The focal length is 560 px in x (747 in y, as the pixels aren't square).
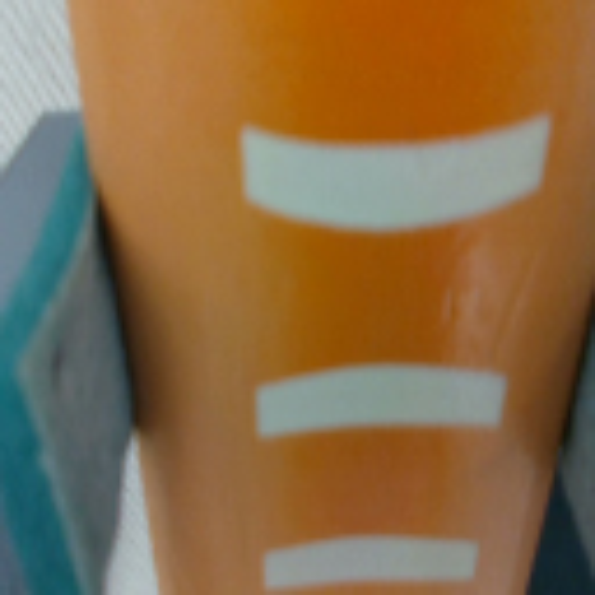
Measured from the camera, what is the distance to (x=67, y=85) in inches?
4.95

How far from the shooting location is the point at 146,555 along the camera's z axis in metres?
0.181

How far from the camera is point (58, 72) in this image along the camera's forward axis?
12.5cm
